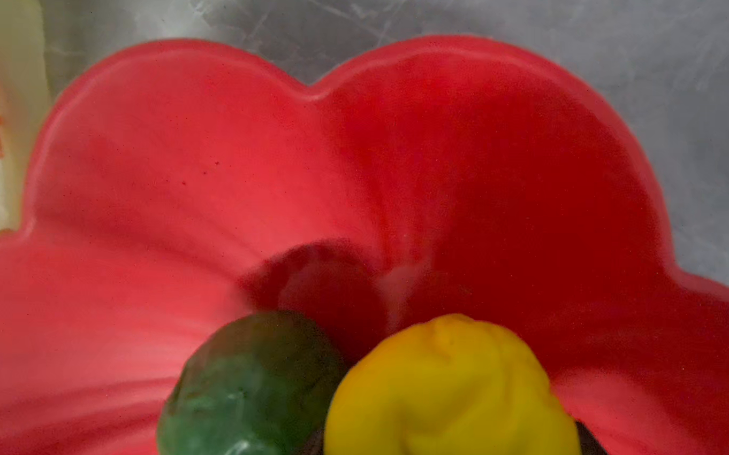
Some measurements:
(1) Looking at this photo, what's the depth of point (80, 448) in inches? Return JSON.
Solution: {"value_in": 5.9}
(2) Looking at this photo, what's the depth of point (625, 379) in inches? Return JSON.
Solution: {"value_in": 3.7}
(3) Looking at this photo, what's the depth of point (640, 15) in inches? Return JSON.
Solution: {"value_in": 3.9}
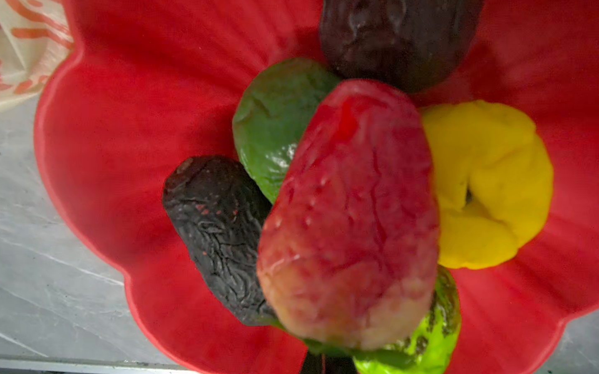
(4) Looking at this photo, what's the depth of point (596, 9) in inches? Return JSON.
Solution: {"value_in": 3.8}
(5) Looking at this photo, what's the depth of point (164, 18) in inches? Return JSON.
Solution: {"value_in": 4.5}
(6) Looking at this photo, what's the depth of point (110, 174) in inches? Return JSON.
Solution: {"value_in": 5.1}
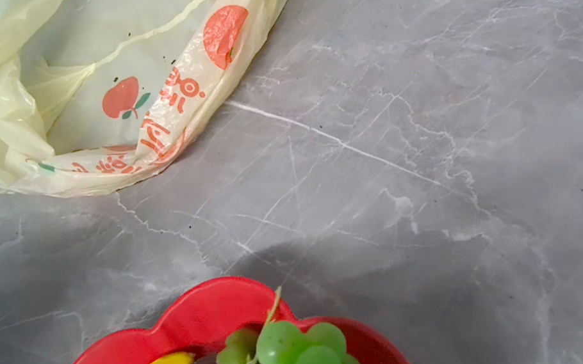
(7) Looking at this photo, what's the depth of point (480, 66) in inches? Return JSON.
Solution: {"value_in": 11.1}
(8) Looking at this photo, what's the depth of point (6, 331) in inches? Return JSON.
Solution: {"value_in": 13.9}
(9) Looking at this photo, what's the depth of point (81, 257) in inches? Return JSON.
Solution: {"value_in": 14.0}
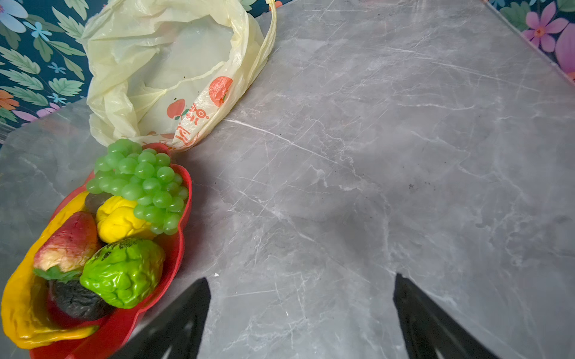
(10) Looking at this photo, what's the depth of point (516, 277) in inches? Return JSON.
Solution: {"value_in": 6.9}
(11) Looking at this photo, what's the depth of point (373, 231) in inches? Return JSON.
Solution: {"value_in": 8.6}
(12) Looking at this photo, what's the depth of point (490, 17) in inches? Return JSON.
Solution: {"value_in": 11.0}
